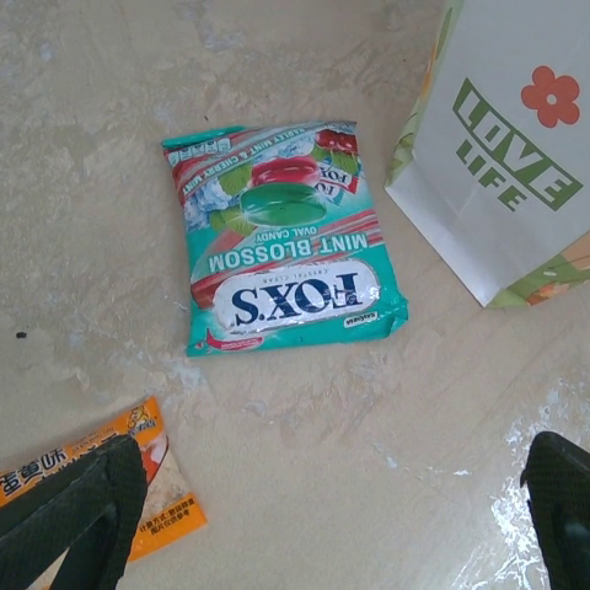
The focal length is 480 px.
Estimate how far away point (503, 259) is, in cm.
28.6
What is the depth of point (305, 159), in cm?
30.6
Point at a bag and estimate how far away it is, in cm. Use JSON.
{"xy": [579, 135], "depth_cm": 19.4}
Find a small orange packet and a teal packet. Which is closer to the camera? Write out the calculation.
Small orange packet: at (167, 526), depth ~ 25.2 cm
Teal packet: at (289, 252), depth ~ 28.1 cm
Depths: 25.2 < 28.1
Closer to the camera: small orange packet
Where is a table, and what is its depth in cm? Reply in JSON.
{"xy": [63, 184], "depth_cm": 31.4}
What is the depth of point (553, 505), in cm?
8.4
